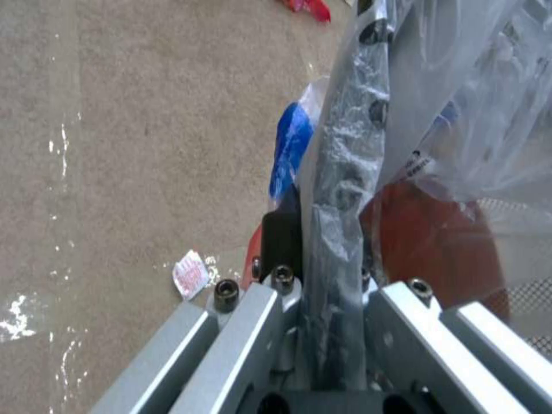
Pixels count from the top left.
Check whether the point at [42, 95] lies at a greater depth than the point at [320, 62]. Return a boolean.
=> False
Is the point at [30, 141] less than 20 cm out from the lens? Return a boolean.
=> False
Are the camera and the point at [103, 60] separated by more than 80 cm? Return a boolean.
=> False
How far from the camera would you say the point at [60, 72] is in cm?
=> It's 46.3 cm away.
Is the separation between the point at [265, 158] and the camera under 30 cm? Return a boolean.
=> False
Tell me the distance between the camera and the point at [16, 54]. (in cm)
=> The point at [16, 54] sits about 44.4 cm away.
